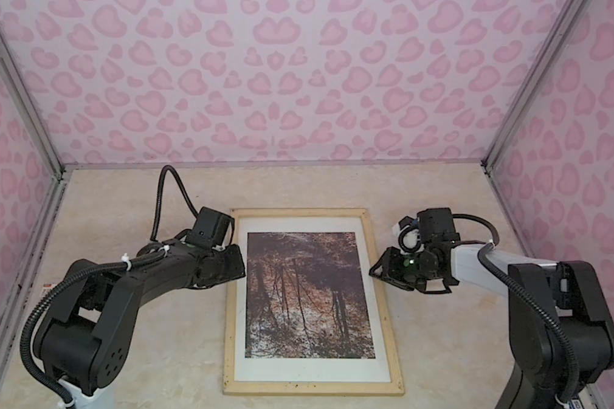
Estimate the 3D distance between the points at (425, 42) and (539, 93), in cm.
31.2
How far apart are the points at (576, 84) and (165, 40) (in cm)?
87.6
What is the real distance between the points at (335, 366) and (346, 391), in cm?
5.0
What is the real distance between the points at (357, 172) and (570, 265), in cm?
69.4
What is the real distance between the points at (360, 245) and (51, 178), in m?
0.845
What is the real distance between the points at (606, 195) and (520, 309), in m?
0.534
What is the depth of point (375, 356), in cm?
88.9
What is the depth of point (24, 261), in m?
1.097
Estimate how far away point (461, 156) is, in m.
1.259
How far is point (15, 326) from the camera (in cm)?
96.4
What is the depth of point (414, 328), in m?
0.939
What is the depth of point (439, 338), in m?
0.924
